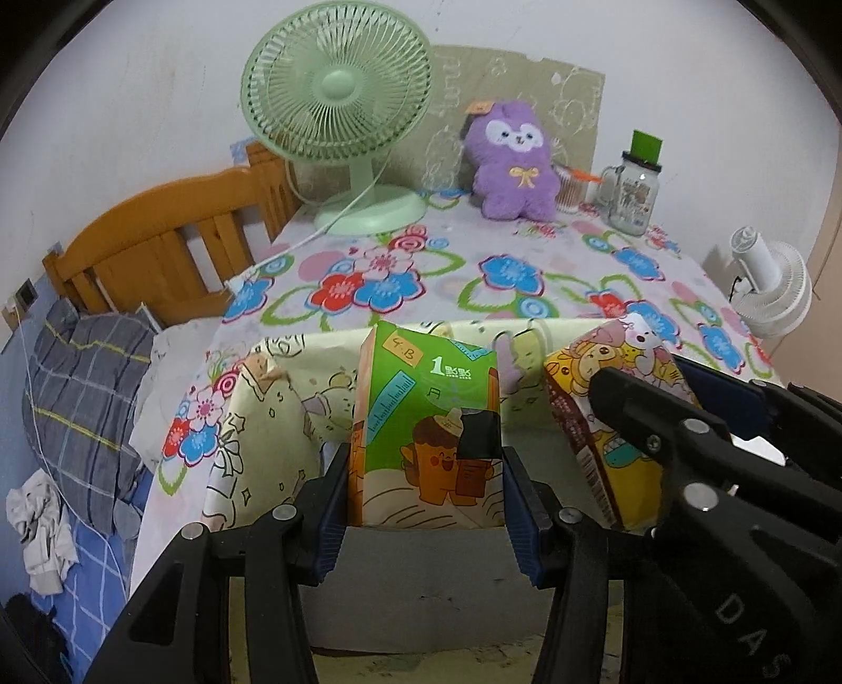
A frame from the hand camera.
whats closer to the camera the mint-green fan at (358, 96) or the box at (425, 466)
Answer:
Closer: the box
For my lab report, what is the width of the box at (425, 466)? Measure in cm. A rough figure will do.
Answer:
About 5 cm, judging by the image.
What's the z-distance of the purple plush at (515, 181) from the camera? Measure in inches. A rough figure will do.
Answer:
About 16 in from the camera.
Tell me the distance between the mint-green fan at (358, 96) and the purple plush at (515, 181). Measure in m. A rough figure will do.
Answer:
0.26 m or so.
